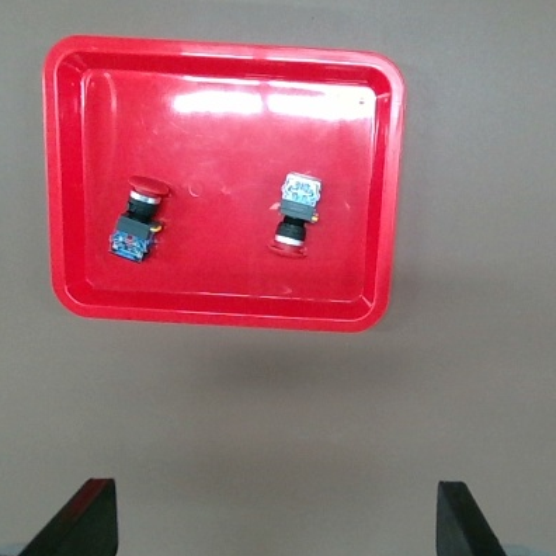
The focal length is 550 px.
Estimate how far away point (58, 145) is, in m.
0.502
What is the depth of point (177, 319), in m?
0.536
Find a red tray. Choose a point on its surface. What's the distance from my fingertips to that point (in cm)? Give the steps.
Where the fingertips would meet: at (279, 492), depth ~ 16.4 cm
Red tray: at (216, 120), depth ~ 52.5 cm
Ahead = object depth - fingertip depth = 52.5 - 16.4 = 36.1 cm
Right of the fingertips ~ -8.3 cm
Down from the fingertips ~ -22.4 cm
Total distance = sqrt(ahead**2 + right**2 + down**2) = sqrt(36.1**2 + (-8.3)**2 + (-22.4)**2) = 43.3 cm
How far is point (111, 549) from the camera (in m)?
0.146
